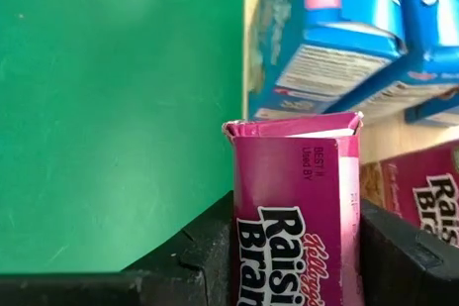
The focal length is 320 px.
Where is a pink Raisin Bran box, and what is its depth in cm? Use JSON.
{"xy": [296, 277], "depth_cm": 7.8}
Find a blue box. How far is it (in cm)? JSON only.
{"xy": [457, 41], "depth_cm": 12.3}
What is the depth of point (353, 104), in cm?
17.2
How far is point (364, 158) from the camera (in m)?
0.243
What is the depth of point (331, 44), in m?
0.115
